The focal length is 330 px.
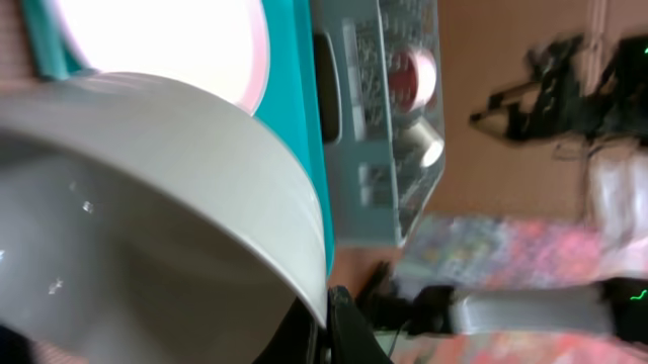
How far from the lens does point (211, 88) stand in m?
0.282

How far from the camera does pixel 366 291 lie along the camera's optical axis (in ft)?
2.015

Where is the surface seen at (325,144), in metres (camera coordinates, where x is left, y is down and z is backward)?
(0.000, -0.057, -0.487)

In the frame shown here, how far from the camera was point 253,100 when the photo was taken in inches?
12.23

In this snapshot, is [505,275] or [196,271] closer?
[196,271]

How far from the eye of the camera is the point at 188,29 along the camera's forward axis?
26.1 cm

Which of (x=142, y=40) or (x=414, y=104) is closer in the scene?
(x=142, y=40)

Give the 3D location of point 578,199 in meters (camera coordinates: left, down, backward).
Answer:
(-0.717, 0.048, -0.921)

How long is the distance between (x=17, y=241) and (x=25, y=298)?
0.068 ft

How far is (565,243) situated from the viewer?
3.193 ft

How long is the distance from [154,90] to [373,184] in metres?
0.411

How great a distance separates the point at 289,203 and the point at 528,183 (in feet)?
3.501

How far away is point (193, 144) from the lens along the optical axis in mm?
75

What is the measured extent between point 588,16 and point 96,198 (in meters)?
1.045

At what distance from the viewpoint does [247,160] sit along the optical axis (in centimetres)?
8.3

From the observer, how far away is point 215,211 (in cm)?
6.7

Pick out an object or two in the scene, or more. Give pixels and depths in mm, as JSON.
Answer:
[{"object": "plate", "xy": [152, 40], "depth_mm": 233}, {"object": "teal tray", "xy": [303, 131], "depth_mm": 430}]

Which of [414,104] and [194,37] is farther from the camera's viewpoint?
[414,104]
